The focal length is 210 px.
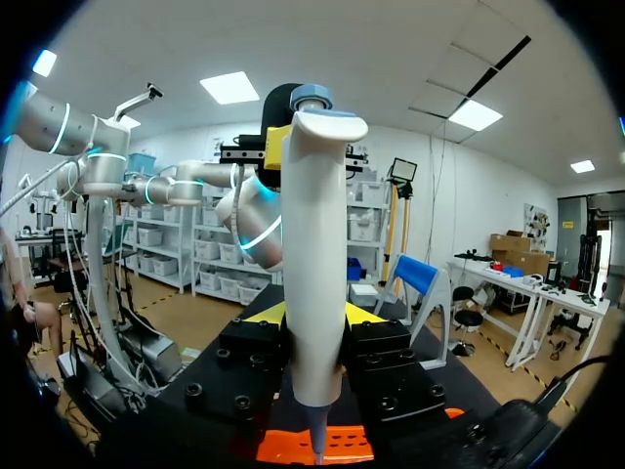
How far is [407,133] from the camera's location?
2658mm

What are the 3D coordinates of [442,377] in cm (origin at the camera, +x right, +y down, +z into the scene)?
(30.6, 36.3, 32.9)

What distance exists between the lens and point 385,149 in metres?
2.68

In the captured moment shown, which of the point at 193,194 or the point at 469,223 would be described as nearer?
the point at 193,194

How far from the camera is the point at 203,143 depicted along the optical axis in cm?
284.8

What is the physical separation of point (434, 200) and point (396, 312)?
7.870 feet

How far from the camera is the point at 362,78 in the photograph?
1687mm

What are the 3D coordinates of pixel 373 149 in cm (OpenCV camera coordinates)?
(80.0, -110.3, 269.1)

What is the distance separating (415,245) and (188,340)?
2.92 meters

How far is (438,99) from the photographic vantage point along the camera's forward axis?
1.71 m

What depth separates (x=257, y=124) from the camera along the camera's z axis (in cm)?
280.0

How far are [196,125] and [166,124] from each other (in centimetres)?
62.9

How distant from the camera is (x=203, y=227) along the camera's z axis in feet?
7.45

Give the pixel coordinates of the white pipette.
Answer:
(312,264)

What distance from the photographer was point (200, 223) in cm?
250.7

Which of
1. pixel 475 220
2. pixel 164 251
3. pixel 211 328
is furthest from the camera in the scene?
pixel 475 220

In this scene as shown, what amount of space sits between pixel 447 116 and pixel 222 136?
3336 millimetres

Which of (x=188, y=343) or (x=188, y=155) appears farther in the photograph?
(x=188, y=155)
